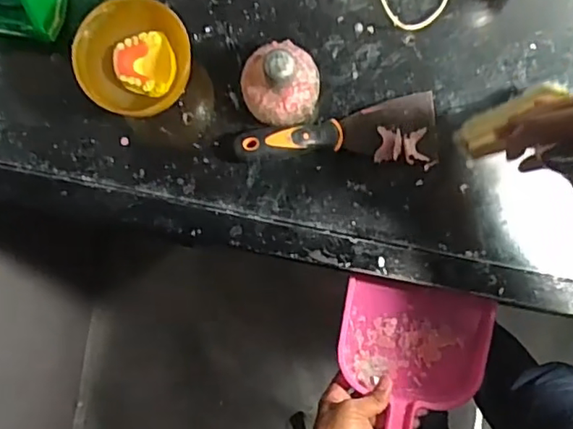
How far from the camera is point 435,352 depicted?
620 millimetres

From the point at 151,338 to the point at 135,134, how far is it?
0.799 meters

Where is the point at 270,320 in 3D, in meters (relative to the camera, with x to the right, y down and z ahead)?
(-0.036, 0.254, 1.332)

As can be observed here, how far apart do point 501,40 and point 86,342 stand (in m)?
1.042

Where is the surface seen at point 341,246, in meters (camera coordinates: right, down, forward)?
(0.057, 0.036, 0.596)

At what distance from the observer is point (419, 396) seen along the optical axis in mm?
614

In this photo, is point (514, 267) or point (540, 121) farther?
point (514, 267)

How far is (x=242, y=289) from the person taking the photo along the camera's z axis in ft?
4.266

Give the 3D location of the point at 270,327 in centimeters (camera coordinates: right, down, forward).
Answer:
(-3.6, 27.0, 133.2)

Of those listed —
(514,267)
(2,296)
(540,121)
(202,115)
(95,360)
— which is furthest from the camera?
(95,360)

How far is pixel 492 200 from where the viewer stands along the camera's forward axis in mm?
598

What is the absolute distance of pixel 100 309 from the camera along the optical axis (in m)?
1.276

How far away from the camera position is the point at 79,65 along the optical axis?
56.2 centimetres

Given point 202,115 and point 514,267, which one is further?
point 202,115

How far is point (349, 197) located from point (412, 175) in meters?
0.067

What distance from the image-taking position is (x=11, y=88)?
0.627 m

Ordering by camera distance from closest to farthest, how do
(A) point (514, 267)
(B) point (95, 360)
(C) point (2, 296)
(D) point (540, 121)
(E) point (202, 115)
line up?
(D) point (540, 121) → (A) point (514, 267) → (E) point (202, 115) → (C) point (2, 296) → (B) point (95, 360)

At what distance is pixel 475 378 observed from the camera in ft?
2.013

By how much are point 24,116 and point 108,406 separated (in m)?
0.871

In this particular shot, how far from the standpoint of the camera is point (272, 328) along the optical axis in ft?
4.369

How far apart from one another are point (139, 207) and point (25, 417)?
0.700 metres

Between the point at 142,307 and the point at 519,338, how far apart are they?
0.812 metres
